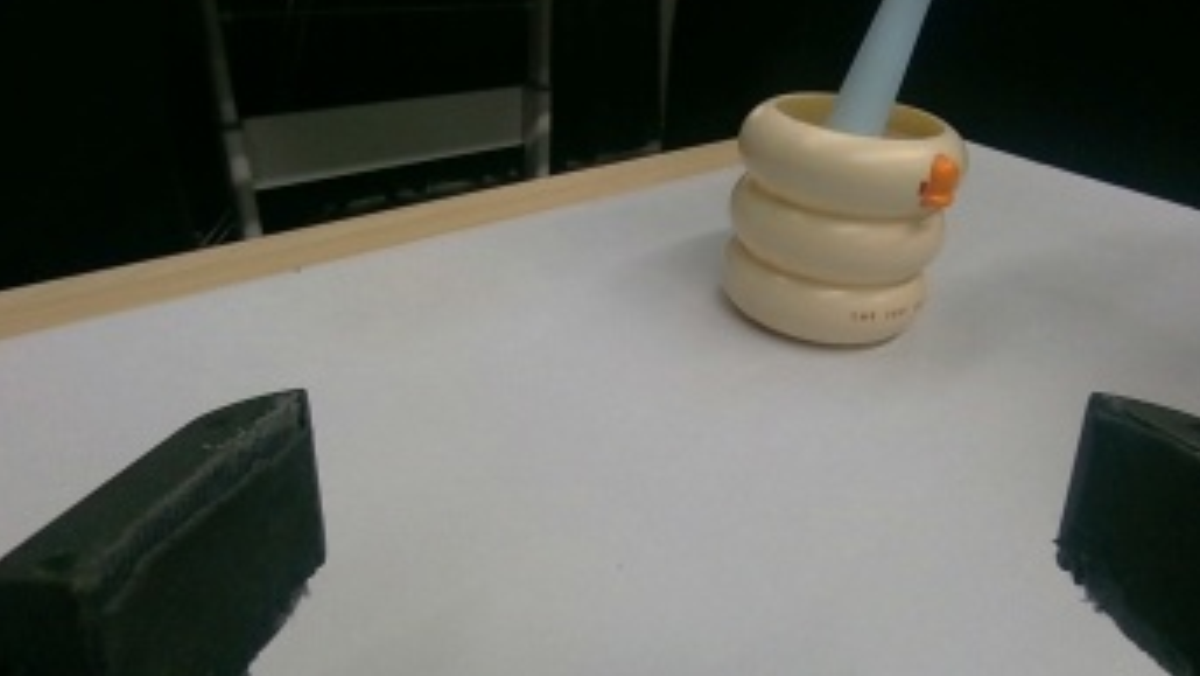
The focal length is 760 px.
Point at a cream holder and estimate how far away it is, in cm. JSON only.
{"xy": [841, 197], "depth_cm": 32.0}
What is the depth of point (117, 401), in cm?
28.5
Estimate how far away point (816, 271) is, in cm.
33.9
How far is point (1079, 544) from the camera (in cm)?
8.5
